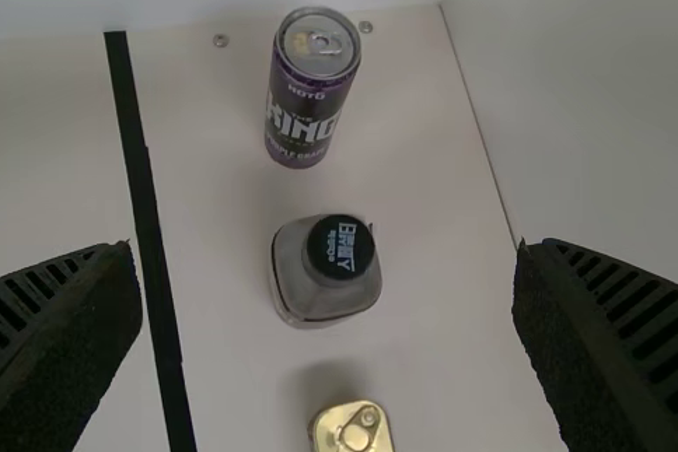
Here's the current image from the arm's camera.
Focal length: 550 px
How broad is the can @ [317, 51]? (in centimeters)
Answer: 5.1
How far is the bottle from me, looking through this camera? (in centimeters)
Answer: 29.7
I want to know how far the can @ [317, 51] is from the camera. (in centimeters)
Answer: 34.8
